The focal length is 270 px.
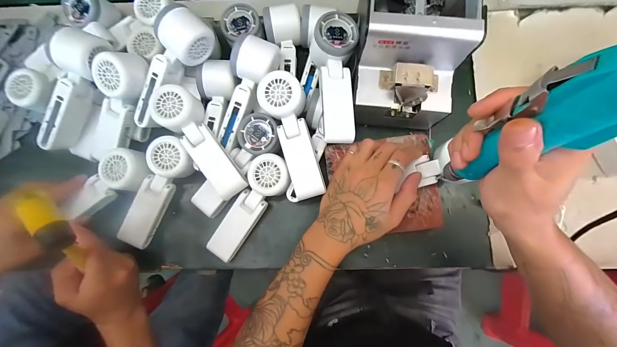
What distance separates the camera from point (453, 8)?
1.133 ft

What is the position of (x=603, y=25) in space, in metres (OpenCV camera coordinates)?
(0.469, -0.236, 0.428)

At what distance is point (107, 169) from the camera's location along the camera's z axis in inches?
14.53

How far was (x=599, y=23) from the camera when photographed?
1.408 ft

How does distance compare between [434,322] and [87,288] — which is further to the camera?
[434,322]

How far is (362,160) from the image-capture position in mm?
328

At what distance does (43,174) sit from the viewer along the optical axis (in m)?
0.490

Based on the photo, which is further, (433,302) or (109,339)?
(433,302)

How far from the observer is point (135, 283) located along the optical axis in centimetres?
38.4

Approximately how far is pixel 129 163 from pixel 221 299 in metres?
0.414

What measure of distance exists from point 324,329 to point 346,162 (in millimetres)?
332

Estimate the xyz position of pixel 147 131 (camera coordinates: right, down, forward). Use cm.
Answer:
(-25.1, -6.5, 41.8)

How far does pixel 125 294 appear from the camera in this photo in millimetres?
363

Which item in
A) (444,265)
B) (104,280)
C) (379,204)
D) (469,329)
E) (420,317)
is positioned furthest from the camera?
(469,329)

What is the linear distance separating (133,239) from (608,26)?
0.791 metres

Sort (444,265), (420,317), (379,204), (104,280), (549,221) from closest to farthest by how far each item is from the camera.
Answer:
(549,221)
(379,204)
(104,280)
(444,265)
(420,317)

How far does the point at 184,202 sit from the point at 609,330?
49.6 cm

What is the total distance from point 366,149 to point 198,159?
22.0 cm

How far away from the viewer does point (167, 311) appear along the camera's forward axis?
0.567 metres

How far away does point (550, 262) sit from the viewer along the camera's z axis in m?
0.245

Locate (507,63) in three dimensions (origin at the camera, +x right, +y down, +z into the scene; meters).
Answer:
(0.332, -0.183, 0.449)

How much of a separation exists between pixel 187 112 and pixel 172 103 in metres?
0.021

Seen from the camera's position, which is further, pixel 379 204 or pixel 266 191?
pixel 266 191
